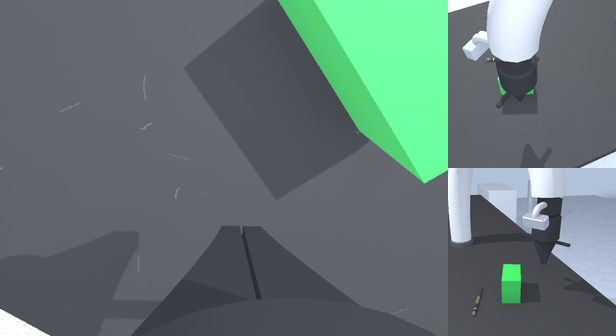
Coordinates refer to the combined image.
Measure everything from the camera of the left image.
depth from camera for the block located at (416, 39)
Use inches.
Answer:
5.5 inches
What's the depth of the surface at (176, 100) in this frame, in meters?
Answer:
0.214 meters
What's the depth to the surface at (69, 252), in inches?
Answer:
9.6 inches
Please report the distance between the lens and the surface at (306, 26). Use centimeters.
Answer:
17.4 centimeters
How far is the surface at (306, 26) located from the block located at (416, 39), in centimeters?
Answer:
4.8 centimeters
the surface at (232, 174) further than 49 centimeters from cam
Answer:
no
